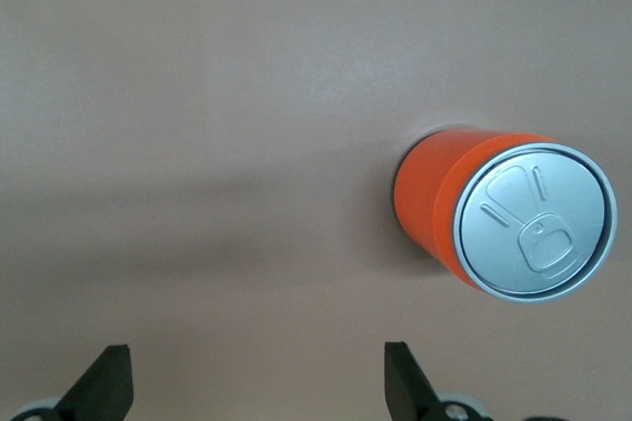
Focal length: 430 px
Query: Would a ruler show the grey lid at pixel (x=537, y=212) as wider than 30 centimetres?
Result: no
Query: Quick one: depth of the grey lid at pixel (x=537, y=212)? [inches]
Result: around 16.9 inches
